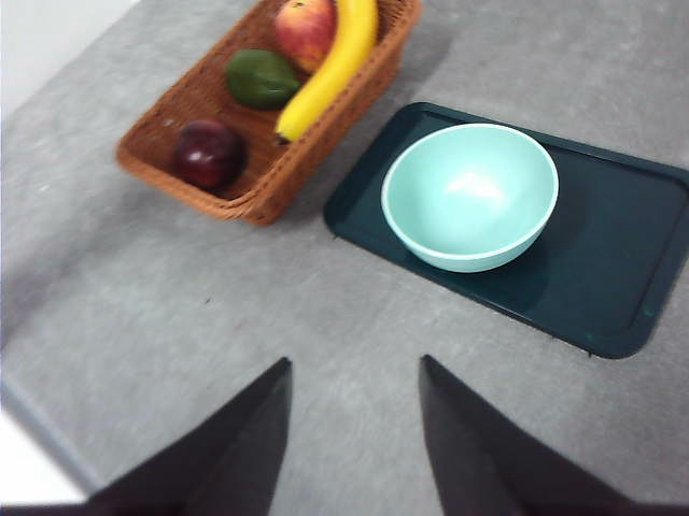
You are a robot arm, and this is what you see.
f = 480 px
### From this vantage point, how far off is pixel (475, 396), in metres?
0.099

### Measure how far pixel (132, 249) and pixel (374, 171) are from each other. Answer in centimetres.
24.8

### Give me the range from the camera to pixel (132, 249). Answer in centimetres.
47.9

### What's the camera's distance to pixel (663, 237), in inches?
13.6

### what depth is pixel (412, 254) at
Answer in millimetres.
392

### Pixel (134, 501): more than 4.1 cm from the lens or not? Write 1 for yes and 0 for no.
1

